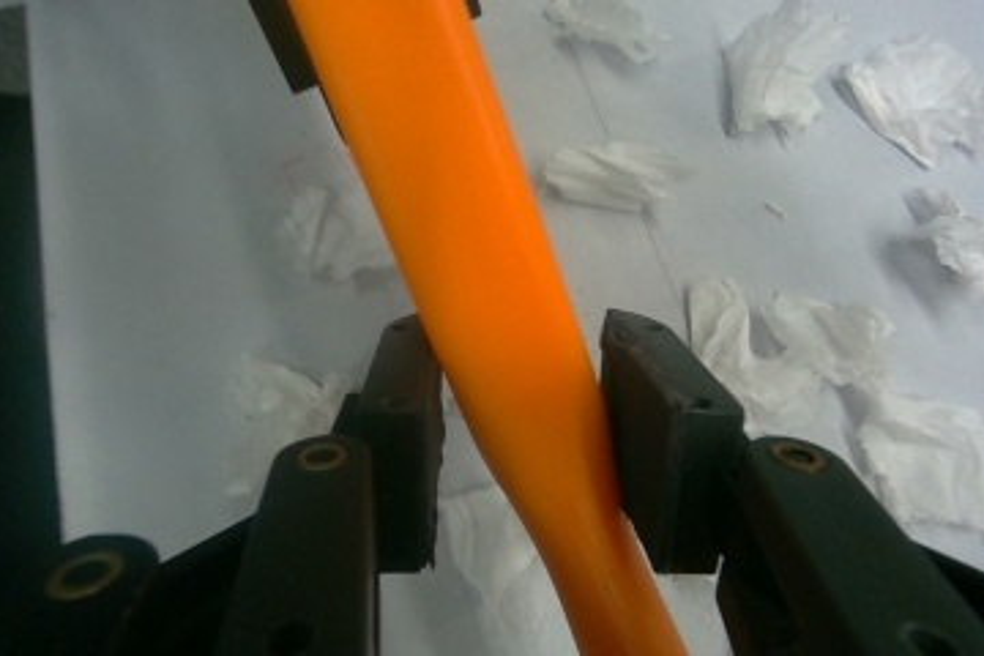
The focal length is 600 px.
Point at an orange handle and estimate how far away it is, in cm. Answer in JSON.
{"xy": [400, 61], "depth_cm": 7.7}
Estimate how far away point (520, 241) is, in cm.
8.2
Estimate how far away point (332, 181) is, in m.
0.209
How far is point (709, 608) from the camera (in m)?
0.167
